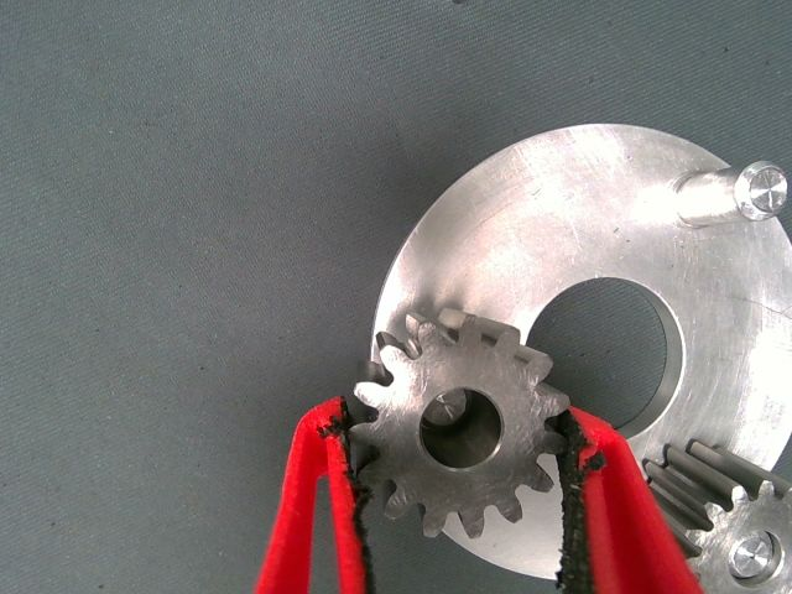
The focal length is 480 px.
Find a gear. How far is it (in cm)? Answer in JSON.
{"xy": [458, 433], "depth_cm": 10.1}
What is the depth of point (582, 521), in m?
0.077
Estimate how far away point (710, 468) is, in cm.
12.9
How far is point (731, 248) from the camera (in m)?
0.139
